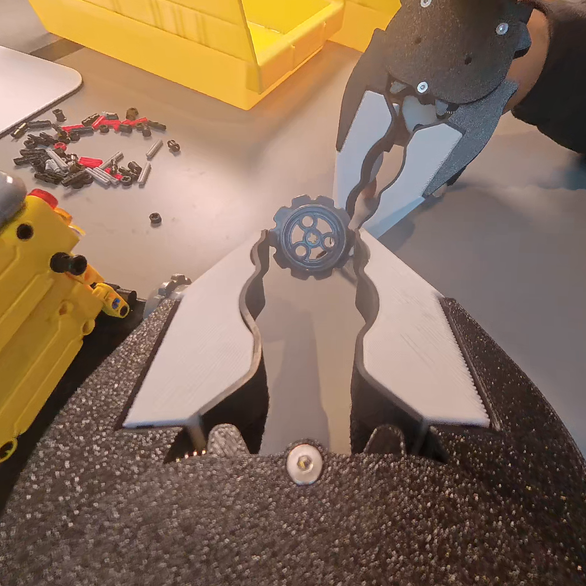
Input: Check: the yellow-and-black brick-built vehicle at column 4, row 316 nearer than 70 mm to camera? Answer yes or no.
Output: No
Input: Check: the point at column 372, row 171 nearer than 150 mm to camera? Answer yes or no.
Output: No
Input: Check: the point at column 162, row 73 nearer than 200 mm to camera? Answer yes or no.
Output: No
Input: Check: the smooth grey table at column 486, row 276 nearer than 500 mm to camera? Answer yes or no.
Output: Yes
Input: Check: the pale rounded board at column 21, row 86 nearer than 100 mm to camera? Answer yes or no.
Output: No
